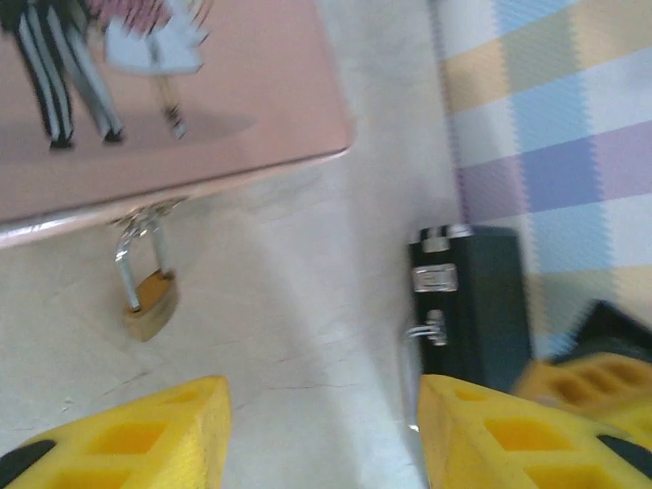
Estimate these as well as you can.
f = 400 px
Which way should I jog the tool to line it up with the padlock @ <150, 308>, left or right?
It's left for the padlock @ <150, 308>.
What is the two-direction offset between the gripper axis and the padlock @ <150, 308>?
Move the gripper 79 mm left and 35 mm down.
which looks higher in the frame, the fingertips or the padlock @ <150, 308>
In the frame, the padlock @ <150, 308> appears higher than the fingertips.
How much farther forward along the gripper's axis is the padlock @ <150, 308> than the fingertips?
Approximately 86 mm.
